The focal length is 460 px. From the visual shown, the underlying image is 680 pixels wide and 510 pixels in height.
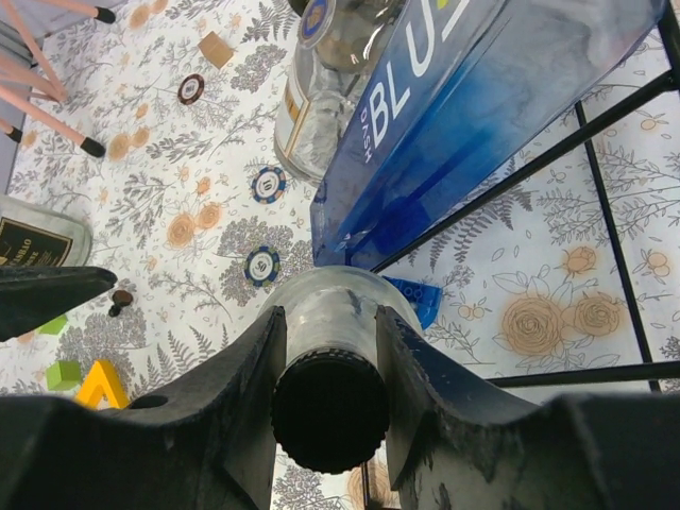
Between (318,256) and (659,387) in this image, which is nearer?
(659,387)

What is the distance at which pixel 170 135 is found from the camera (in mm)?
549

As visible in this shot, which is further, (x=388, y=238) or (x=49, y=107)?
(x=49, y=107)

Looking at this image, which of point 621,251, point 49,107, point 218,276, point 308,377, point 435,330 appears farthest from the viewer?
point 49,107

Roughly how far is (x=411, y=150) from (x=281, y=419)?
0.452 feet

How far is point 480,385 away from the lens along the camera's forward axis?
0.08 m

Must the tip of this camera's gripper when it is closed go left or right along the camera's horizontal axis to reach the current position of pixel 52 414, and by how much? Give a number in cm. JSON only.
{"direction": "left", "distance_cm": 1.9}

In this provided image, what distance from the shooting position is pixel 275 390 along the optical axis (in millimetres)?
111

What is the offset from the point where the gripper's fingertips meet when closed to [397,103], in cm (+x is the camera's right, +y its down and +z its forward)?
(2.8, -8.5, 5.0)

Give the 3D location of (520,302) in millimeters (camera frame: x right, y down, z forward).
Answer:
(130, 34, 332)

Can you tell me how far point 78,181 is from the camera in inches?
24.23

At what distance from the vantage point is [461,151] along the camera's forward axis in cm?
20.9

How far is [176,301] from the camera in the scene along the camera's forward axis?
1.578 ft

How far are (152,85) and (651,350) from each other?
602 millimetres

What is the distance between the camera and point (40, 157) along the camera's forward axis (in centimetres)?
67.4

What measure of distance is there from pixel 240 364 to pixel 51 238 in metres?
0.53

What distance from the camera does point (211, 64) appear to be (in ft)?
1.80

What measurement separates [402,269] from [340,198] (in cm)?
11.1

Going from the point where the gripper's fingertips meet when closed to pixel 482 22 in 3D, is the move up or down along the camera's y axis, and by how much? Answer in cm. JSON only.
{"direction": "up", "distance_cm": 9.2}

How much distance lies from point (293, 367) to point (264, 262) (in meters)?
0.34

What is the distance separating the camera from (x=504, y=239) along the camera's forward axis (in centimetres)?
34.7

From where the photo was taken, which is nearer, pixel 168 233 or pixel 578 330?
pixel 578 330

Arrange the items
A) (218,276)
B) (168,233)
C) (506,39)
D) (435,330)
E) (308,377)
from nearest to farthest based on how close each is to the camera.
(308,377)
(506,39)
(435,330)
(218,276)
(168,233)

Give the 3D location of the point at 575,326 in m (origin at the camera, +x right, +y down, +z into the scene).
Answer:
(0.160, 0.049, 0.312)

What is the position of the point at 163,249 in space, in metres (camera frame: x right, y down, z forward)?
(-0.197, -0.006, 0.509)

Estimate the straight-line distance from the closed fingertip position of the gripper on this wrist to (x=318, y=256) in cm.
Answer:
21.0

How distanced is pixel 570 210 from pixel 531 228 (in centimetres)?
2.8
